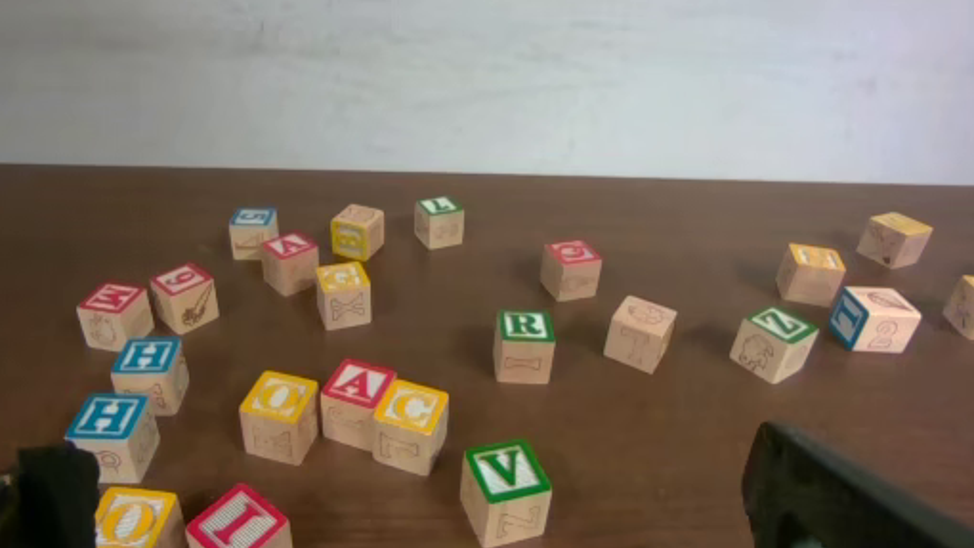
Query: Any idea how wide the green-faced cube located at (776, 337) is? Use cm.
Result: Roughly 4.0 cm
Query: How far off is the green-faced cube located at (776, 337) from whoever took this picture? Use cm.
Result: Roughly 35.5 cm
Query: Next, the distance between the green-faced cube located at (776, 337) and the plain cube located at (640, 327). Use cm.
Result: Roughly 7.7 cm
